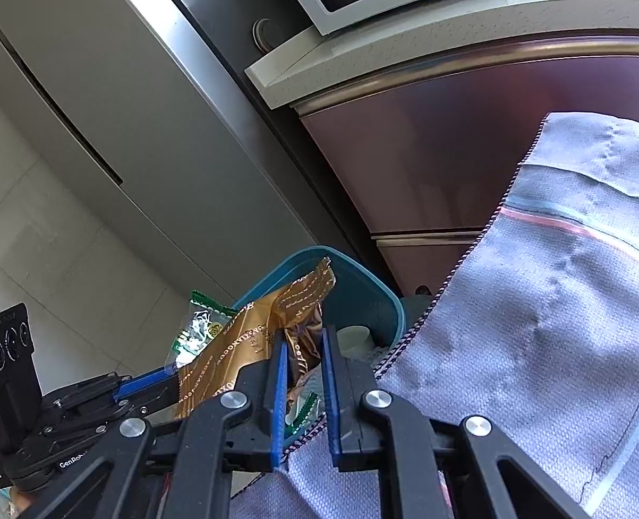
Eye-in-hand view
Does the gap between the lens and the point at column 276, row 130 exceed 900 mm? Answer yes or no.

No.

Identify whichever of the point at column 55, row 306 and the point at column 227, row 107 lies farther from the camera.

The point at column 55, row 306.

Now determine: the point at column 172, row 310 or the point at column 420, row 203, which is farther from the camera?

The point at column 172, row 310.

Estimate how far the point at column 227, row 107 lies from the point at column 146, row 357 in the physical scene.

1221 mm.

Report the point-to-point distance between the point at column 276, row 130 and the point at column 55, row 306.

1116 mm.

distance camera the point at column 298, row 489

135 mm.

